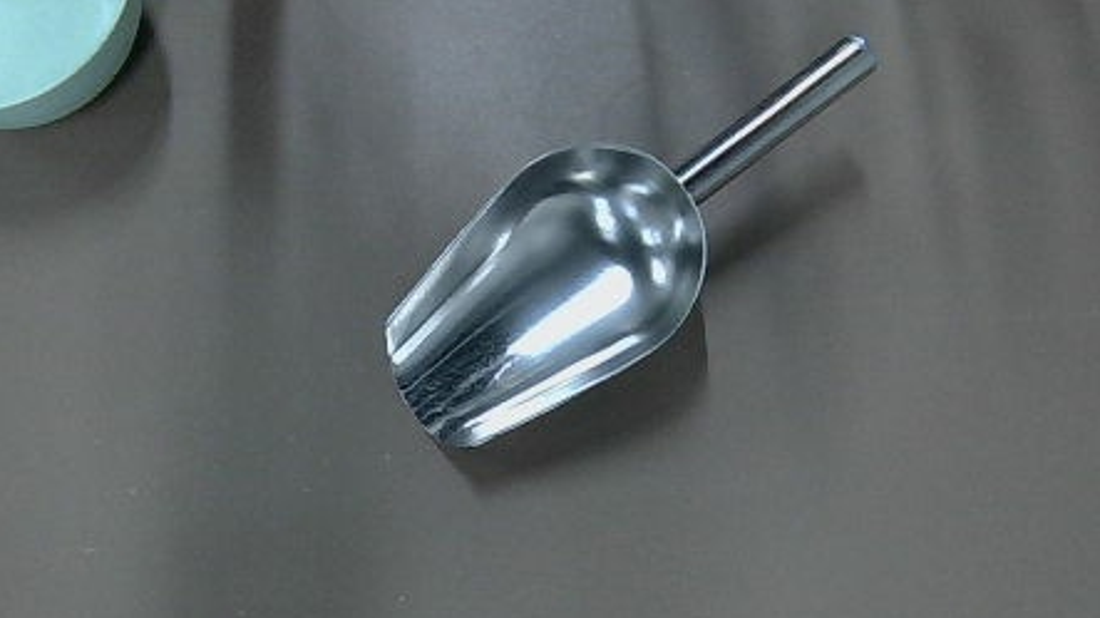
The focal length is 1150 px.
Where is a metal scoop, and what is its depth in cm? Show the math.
Pixel: (574, 274)
Opposite edges: (564, 153), (699, 288)
Size in pixels = √((699 − 564)² + (288 − 153)²) = 191 px
True size ≈ 8.2 cm
Depth = focal length × true size / size in pixels = 1150 × 8.2 / 191 = 49.4 cm
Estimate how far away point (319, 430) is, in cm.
51.3
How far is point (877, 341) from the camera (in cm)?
49.8
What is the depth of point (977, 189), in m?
0.507
